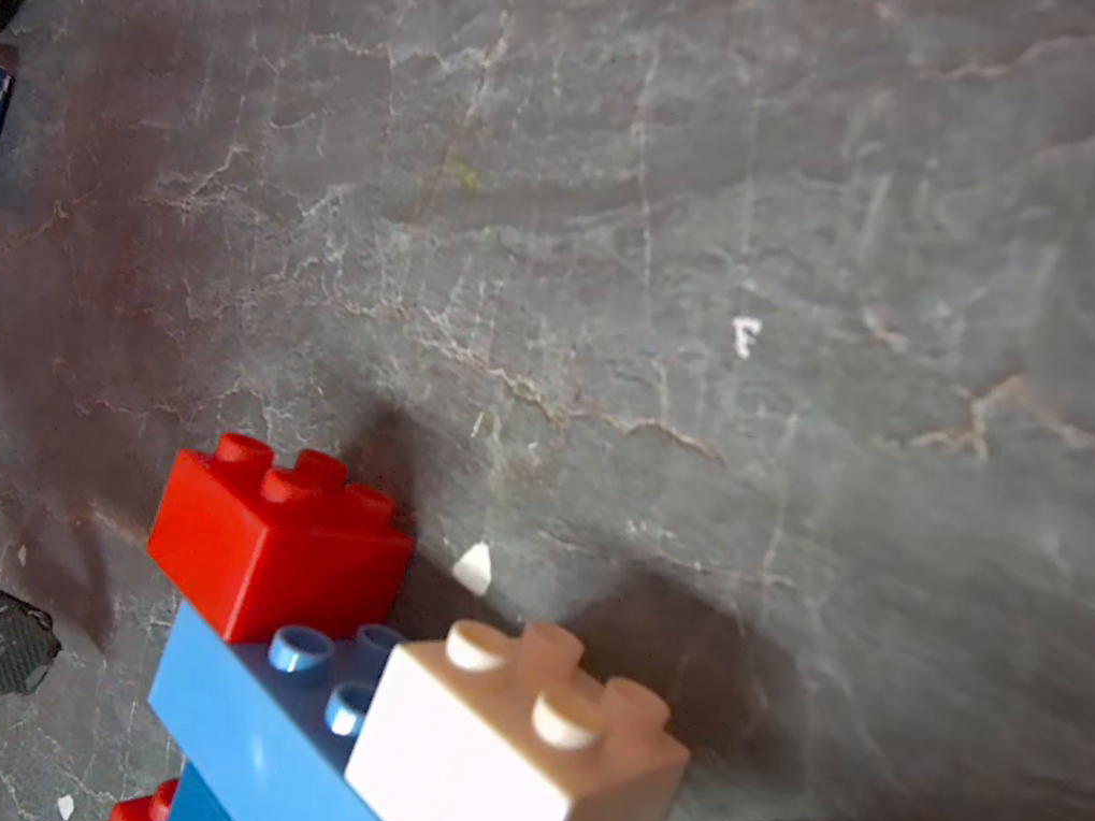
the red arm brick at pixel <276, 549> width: 0.04 meters.
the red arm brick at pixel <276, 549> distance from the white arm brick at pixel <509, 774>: 0.06 meters.
